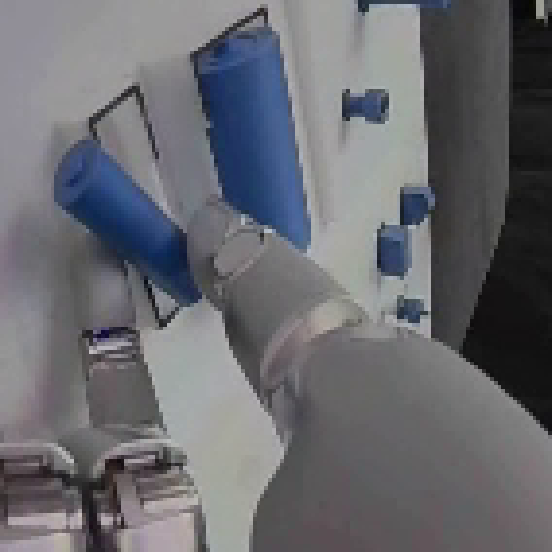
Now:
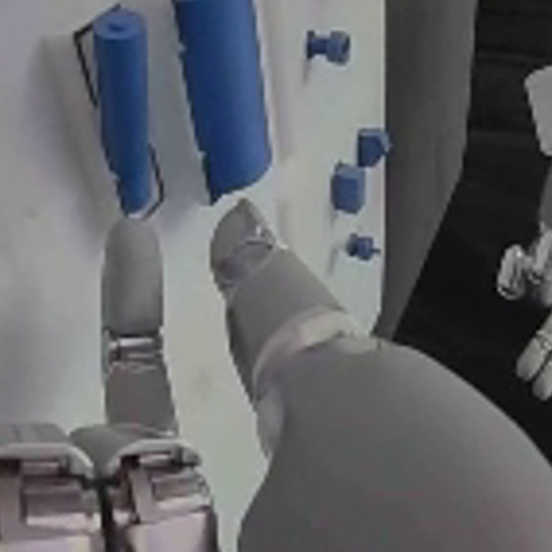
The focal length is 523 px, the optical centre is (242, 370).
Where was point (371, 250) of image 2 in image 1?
[419, 312]
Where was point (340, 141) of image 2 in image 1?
[382, 202]
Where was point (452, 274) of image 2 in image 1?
[502, 323]
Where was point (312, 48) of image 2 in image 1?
[349, 109]
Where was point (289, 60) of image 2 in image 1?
[325, 123]
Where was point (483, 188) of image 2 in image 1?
[528, 230]
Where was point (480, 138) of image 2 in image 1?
[521, 178]
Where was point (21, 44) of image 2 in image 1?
[33, 129]
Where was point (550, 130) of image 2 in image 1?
out of view
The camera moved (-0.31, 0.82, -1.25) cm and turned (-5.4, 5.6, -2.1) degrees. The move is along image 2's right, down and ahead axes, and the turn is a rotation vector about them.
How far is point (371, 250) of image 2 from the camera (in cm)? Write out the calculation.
In image 1: (419, 312)
Lens distortion: too large to triangulate
Depth by eye ≈ 35.2 cm
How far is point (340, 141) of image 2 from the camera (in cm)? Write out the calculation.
In image 1: (382, 202)
Lens distortion: too large to triangulate
Depth by eye ≈ 30.8 cm
